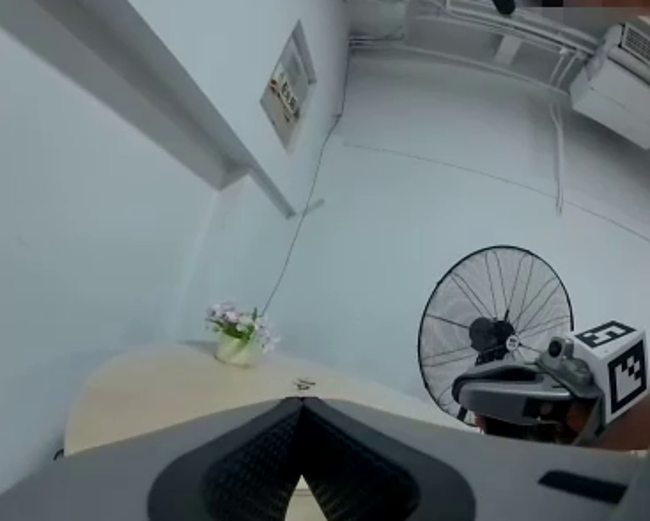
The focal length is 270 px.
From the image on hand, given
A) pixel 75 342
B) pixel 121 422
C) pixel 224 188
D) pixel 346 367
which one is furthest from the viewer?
pixel 346 367

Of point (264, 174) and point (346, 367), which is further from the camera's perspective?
point (346, 367)

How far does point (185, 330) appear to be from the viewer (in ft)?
3.571

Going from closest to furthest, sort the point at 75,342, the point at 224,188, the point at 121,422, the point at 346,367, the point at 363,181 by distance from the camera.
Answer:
the point at 121,422, the point at 75,342, the point at 224,188, the point at 346,367, the point at 363,181

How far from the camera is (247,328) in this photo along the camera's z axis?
696 millimetres

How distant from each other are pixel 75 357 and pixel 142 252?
0.419 m

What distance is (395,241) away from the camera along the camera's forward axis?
1.773 metres

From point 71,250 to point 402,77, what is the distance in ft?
8.060

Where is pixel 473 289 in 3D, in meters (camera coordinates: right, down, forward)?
(0.666, 0.129, 1.128)

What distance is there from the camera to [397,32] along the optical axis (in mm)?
1749

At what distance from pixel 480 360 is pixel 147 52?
64.87 inches

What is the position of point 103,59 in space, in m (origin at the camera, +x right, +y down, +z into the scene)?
(-0.564, -0.536, 0.460)

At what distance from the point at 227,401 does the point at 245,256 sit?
0.953 metres

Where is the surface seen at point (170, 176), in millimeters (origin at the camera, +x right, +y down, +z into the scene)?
(-557, -311, 855)

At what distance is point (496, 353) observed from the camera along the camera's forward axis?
3.446ft

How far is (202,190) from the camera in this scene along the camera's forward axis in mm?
1063

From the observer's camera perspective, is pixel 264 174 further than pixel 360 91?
No

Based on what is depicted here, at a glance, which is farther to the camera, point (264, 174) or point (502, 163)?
point (502, 163)

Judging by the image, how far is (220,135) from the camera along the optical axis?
941mm

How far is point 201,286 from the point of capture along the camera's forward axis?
110.9 cm

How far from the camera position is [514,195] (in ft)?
5.610

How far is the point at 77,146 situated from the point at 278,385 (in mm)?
833

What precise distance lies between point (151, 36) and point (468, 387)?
2.914 feet
